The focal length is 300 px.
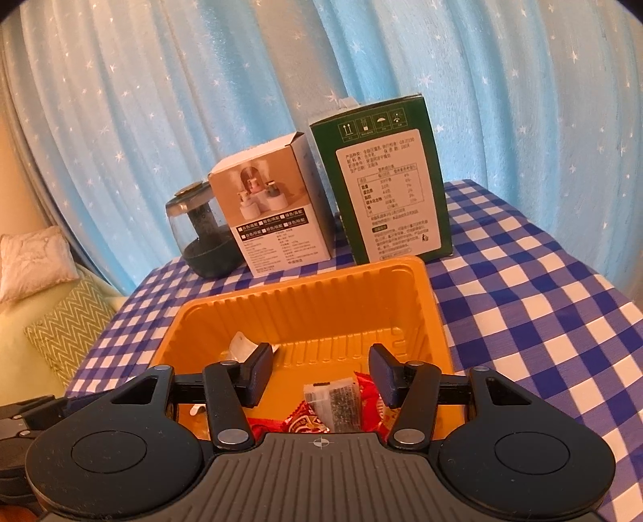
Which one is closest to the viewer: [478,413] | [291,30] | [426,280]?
[478,413]

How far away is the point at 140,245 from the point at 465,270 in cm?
114.5

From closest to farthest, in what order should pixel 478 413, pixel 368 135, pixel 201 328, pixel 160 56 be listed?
1. pixel 478 413
2. pixel 368 135
3. pixel 201 328
4. pixel 160 56

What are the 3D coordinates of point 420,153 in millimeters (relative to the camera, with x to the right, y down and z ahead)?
(109, -136, 296)

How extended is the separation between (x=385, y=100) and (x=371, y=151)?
58mm

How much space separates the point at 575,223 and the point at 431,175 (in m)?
0.56

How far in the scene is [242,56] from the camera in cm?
57.8

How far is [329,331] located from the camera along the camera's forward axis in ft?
1.02

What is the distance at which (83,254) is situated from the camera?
112.8cm

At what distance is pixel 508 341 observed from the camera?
23.6 centimetres

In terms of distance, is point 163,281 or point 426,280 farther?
point 163,281

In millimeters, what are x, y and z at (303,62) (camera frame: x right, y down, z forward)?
(-32, -404, 459)

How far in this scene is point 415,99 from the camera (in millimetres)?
265

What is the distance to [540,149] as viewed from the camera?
483mm

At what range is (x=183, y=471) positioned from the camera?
4.4 centimetres

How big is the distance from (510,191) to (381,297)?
551 millimetres

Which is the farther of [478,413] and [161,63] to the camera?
[161,63]

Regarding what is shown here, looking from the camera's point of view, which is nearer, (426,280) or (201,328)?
(426,280)

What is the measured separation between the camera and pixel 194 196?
473 mm

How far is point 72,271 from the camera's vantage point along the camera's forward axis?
39.99 inches

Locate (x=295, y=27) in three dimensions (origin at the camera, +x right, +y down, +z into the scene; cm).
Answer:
(-4.6, -46.2, 41.1)

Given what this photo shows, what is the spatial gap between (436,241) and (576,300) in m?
0.19

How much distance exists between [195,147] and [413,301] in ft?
2.32
